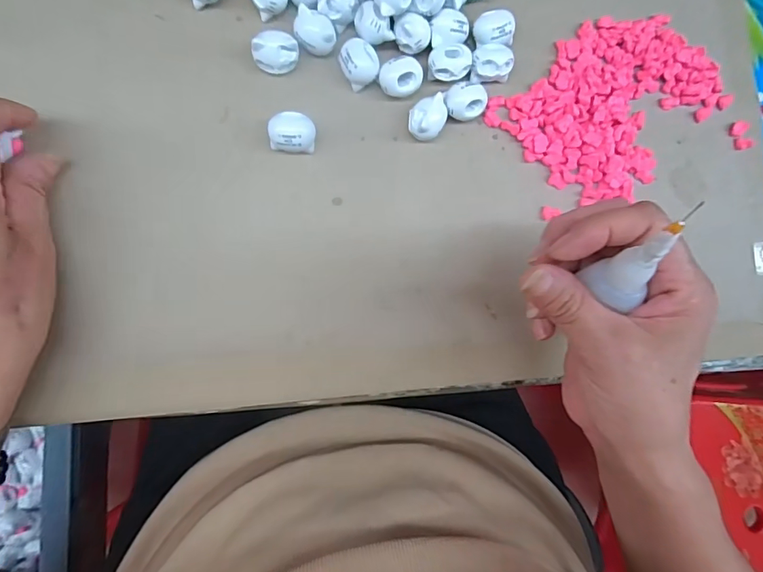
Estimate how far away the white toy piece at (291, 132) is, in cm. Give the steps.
Endpoints: (267, 131), (316, 131)
Real size: about 2.8 cm
Size in pixels = 316 - 267 = 49 px
Focal length: about 460 px
Depth = focal length * real size / size in pixels = 460 * 2.8 / 49 = 26.3 cm
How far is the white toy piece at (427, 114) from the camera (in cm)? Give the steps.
Endpoints: (428, 96), (428, 141)
Real size: about 2.7 cm
Size in pixels = 141 - 96 = 45 px
Depth = focal length * real size / size in pixels = 460 * 2.7 / 45 = 27.6 cm
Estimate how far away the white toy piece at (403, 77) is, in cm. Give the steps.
Endpoints: (378, 76), (423, 76)
Real size: about 2.7 cm
Size in pixels = 423 - 378 = 45 px
Depth = focal length * real size / size in pixels = 460 * 2.7 / 45 = 27.6 cm
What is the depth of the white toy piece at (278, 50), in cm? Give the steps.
Endpoints: (251, 51), (299, 51)
Real size: about 2.8 cm
Size in pixels = 299 - 251 = 48 px
Depth = focal length * real size / size in pixels = 460 * 2.8 / 48 = 26.8 cm
